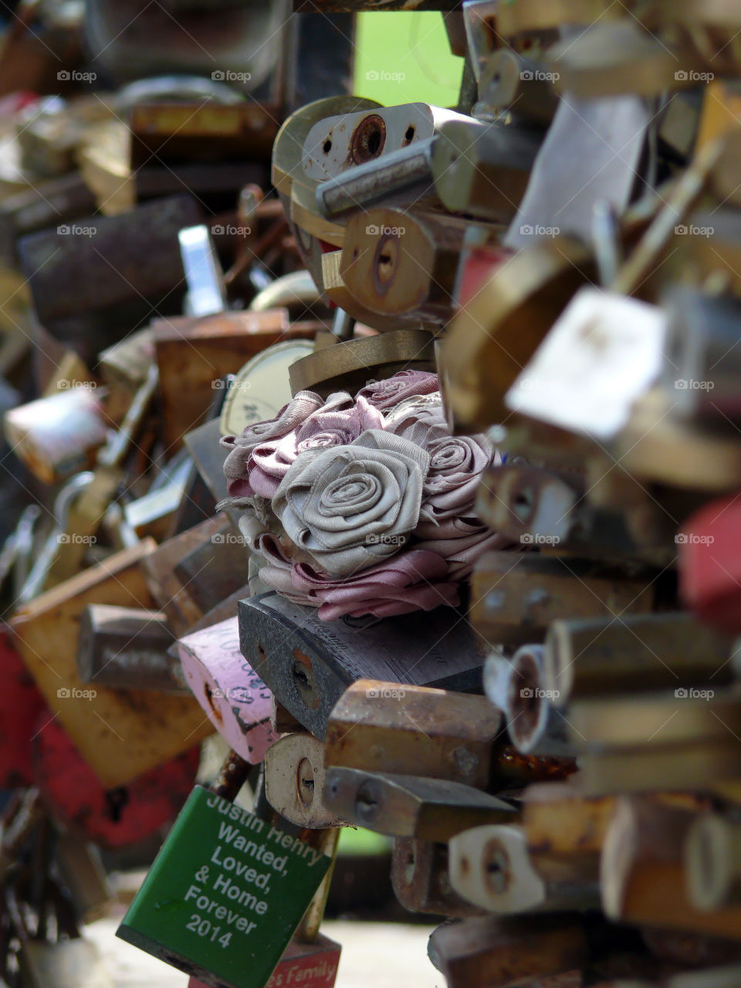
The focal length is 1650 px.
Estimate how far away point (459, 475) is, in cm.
42.9
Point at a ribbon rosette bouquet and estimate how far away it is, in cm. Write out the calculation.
Location: (362, 499)
Endpoints: (225, 472), (498, 536)
Size in the image = √((498 − 225)² + (536 − 472)²) = 280 px
Real size ≈ 7.3 cm
Distance = focal length × real size / size in the image = 1650 × 7.3 / 280 = 43.0 cm
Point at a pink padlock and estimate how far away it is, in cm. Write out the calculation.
Location: (229, 688)
Endpoints: (201, 628), (261, 761)
Size in the image = √((261 − 201)² + (761 − 628)²) = 146 px
Real size ≈ 4.5 cm
Distance = focal length × real size / size in the image = 1650 × 4.5 / 146 = 50.9 cm
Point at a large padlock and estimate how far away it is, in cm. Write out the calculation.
Location: (350, 654)
Endpoints: (243, 652), (482, 656)
Size in the image = √((482 − 243)² + (656 − 652)²) = 239 px
Real size ≈ 6.4 cm
Distance = focal length × real size / size in the image = 1650 × 6.4 / 239 = 44.2 cm
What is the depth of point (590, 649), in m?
0.321
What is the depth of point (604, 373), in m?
0.295
